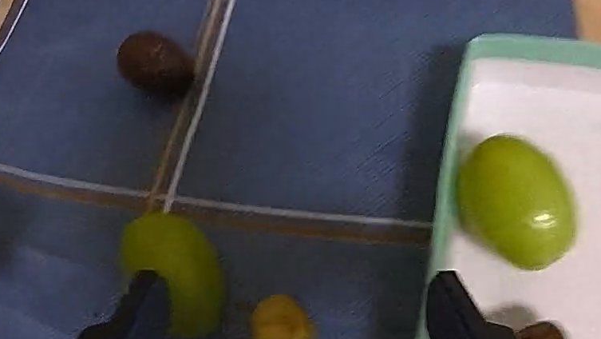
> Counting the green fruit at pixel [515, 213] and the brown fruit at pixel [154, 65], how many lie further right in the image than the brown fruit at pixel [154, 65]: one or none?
one
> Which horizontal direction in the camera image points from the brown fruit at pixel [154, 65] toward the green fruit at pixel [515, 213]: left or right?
right
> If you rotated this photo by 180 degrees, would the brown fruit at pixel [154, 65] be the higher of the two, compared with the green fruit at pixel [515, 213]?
no
